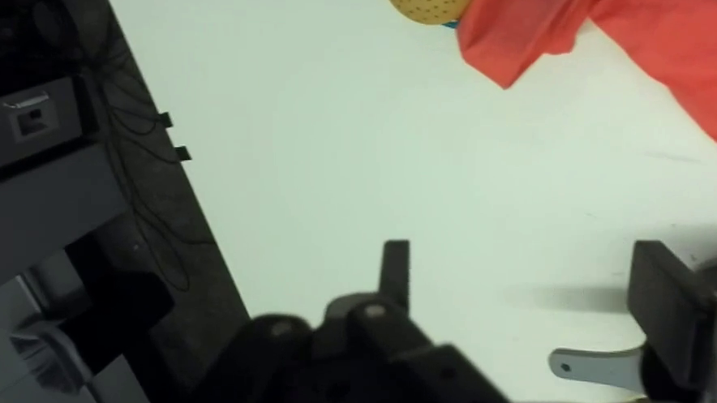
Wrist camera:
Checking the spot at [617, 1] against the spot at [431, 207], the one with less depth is the spot at [617, 1].
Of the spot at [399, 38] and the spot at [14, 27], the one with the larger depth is the spot at [14, 27].
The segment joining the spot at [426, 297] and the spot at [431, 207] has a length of 111 millimetres.
